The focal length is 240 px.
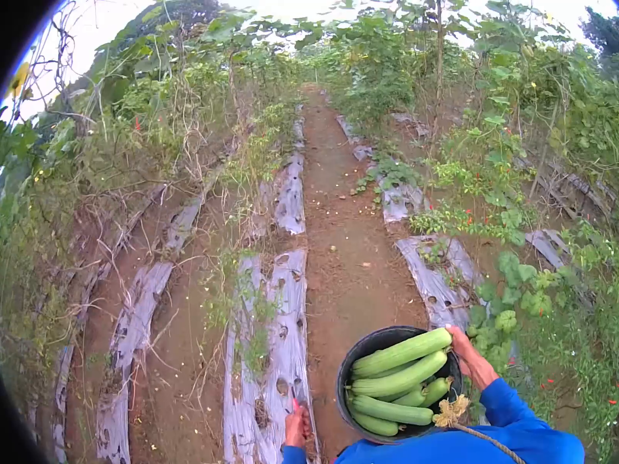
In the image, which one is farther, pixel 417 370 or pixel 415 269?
pixel 415 269

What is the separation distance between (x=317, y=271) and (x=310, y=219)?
750 mm

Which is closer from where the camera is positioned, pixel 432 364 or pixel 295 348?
pixel 432 364

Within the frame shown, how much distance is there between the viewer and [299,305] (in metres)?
1.593

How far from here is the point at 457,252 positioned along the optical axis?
1599mm

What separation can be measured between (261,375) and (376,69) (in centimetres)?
351.6

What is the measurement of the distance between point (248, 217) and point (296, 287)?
0.624 meters

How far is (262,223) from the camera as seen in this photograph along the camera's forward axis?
2.132 meters

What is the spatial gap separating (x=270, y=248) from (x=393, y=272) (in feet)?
3.408

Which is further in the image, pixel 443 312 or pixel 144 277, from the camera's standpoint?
pixel 144 277

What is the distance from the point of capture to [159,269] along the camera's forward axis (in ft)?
6.941

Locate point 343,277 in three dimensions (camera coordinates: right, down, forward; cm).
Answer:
(27.3, 36.9, 187.6)

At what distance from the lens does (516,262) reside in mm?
815

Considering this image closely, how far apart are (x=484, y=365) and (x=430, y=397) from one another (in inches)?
6.86

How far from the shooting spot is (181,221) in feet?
8.895

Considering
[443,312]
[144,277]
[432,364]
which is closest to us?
[432,364]

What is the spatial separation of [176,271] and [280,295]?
1.219 meters

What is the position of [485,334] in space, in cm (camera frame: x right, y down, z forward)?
(86.8, 51.4, 85.9)

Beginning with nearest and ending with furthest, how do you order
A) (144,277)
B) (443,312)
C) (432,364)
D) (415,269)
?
1. (432,364)
2. (443,312)
3. (415,269)
4. (144,277)

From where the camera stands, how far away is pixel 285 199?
2.650 m

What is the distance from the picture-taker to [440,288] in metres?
1.454

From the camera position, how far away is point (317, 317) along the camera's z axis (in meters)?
1.585

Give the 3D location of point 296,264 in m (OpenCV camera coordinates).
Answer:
(-0.102, 0.257, 1.902)
